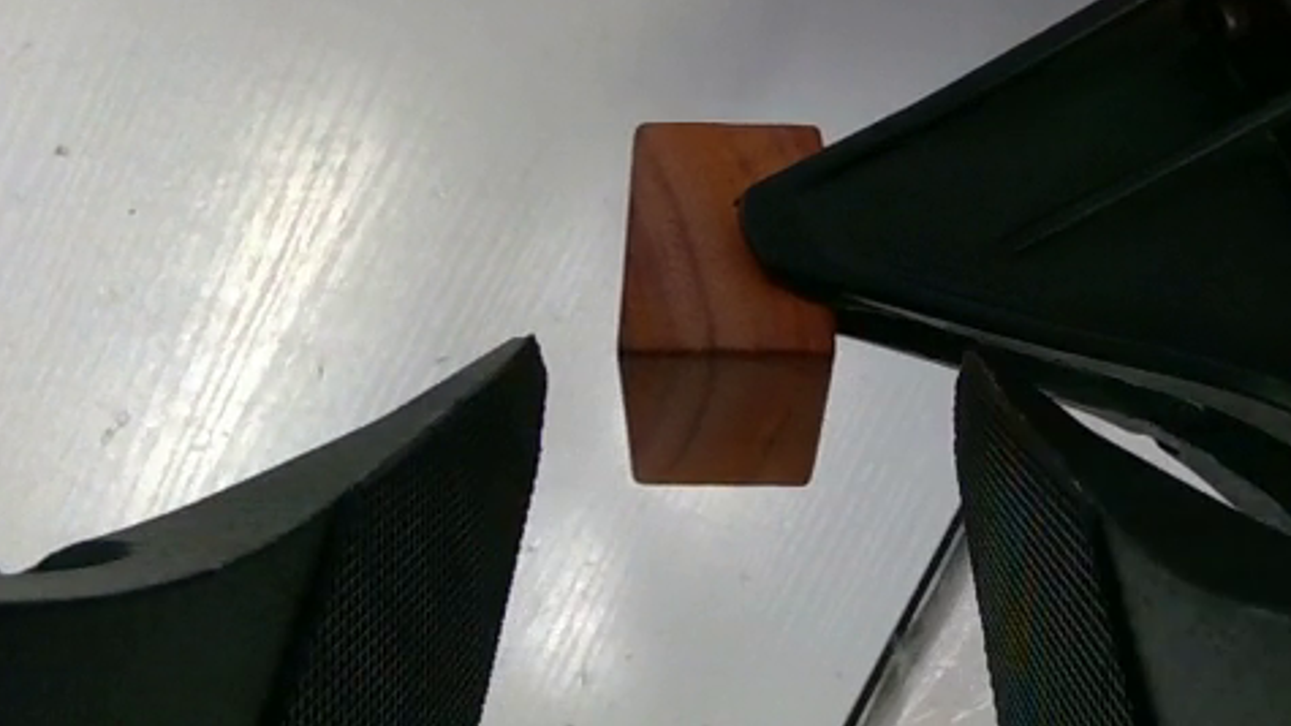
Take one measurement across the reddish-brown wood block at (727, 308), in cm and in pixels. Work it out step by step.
Actual span ≈ 5.5 cm
Edge pixels: (727, 126), (727, 482)
Span in the image = 482 - 126 = 356 px
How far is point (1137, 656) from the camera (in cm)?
7.3
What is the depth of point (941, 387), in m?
0.339
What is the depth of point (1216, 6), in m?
0.145
